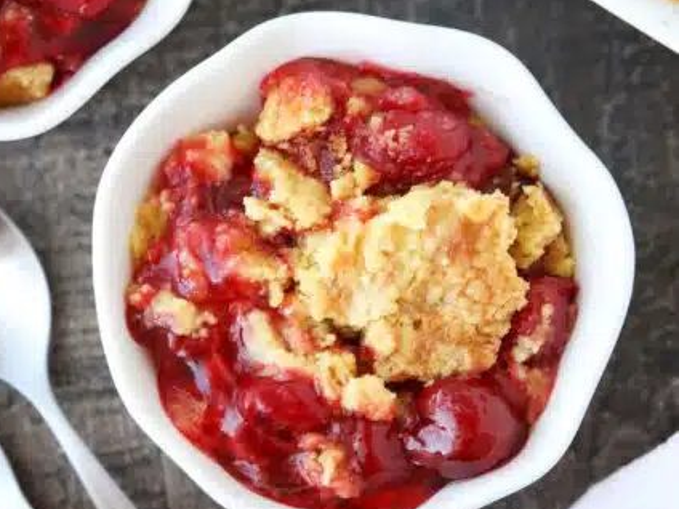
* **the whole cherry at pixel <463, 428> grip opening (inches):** 1
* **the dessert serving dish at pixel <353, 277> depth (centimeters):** 38
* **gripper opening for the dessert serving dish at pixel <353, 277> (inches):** 4
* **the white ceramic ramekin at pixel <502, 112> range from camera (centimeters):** 40
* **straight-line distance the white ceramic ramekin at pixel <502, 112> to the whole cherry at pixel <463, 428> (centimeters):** 6
